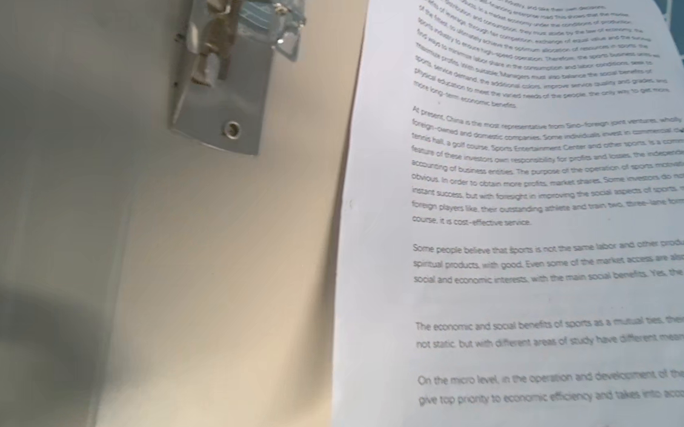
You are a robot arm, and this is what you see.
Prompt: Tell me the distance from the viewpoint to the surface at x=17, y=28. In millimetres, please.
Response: ~100 mm

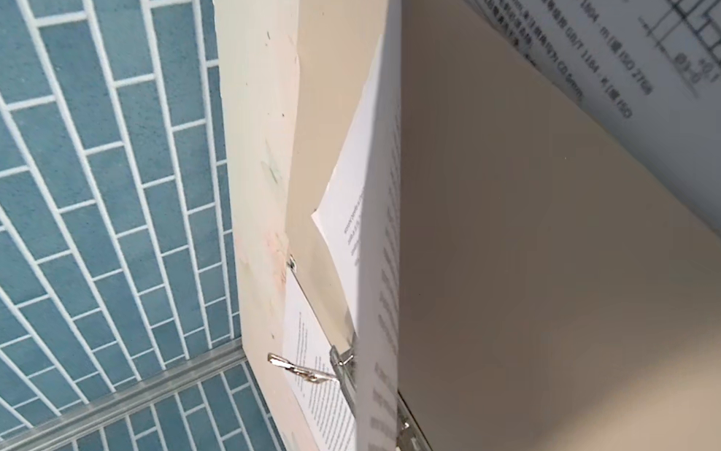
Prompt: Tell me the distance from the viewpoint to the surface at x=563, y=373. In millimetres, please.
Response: ~164 mm

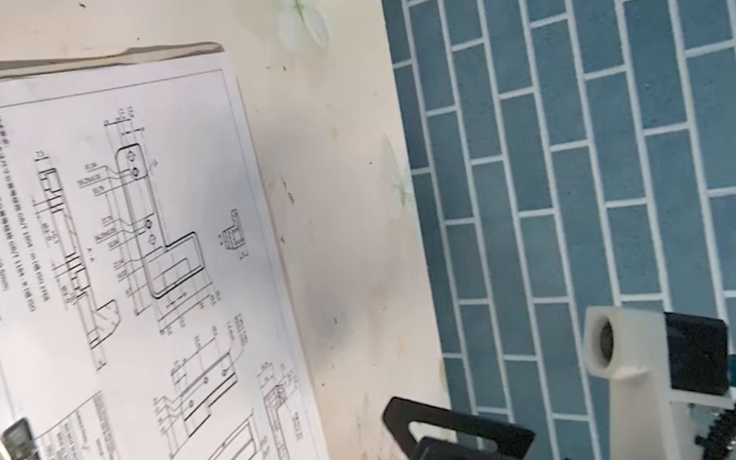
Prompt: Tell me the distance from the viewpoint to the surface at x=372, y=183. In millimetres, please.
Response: ~558 mm

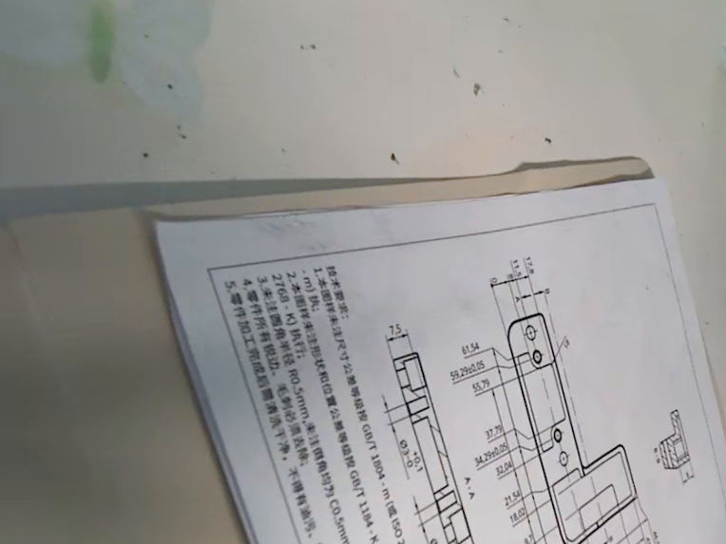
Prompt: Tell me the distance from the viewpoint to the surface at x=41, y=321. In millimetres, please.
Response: ~129 mm

